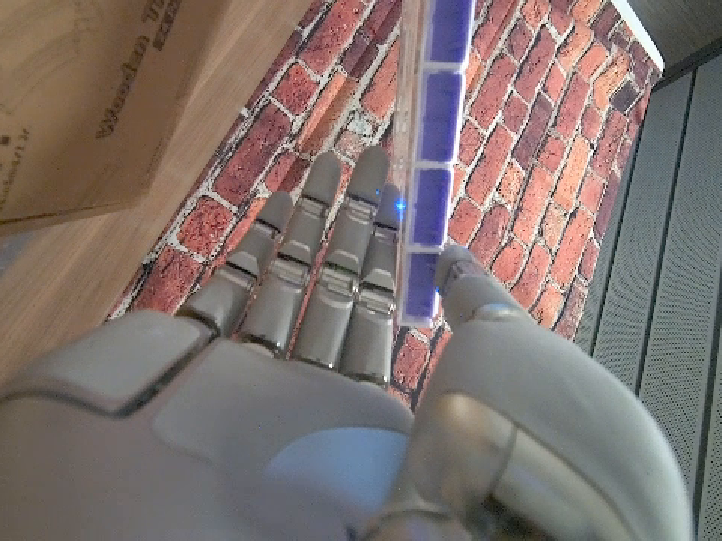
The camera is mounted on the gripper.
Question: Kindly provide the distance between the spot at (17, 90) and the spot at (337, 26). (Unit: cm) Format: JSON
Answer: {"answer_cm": 67.7}

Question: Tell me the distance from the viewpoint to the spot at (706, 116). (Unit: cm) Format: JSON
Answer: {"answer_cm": 162.3}

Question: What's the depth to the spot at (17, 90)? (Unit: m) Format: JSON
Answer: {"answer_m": 0.102}

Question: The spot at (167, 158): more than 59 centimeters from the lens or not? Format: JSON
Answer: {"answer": false}

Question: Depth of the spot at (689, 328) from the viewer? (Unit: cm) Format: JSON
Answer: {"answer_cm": 128.0}

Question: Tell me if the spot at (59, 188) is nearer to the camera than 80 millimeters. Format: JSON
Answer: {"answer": false}

